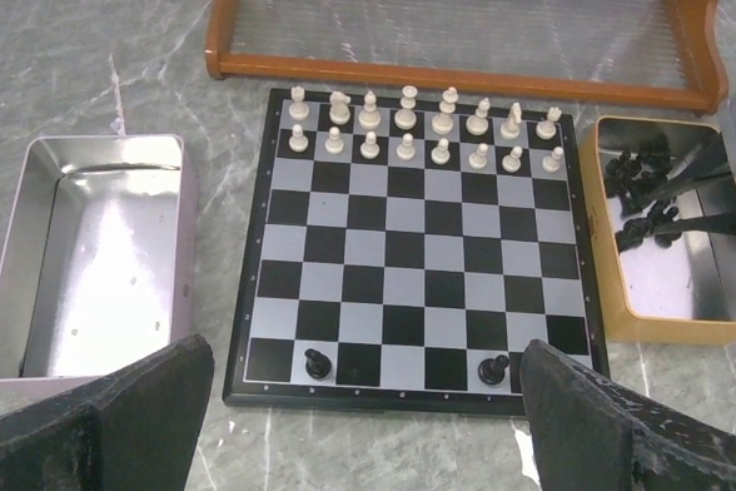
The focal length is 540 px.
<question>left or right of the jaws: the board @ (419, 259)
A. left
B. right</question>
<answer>B.</answer>
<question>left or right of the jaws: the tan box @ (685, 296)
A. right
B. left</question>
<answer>A.</answer>
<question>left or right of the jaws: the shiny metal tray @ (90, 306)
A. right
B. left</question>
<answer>B.</answer>
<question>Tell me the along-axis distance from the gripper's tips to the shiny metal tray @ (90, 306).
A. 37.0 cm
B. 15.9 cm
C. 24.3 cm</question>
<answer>B.</answer>
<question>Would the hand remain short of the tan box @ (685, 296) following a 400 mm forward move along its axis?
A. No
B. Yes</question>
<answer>A.</answer>
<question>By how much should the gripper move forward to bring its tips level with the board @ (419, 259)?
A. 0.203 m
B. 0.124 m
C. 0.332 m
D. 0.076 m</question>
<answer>A.</answer>
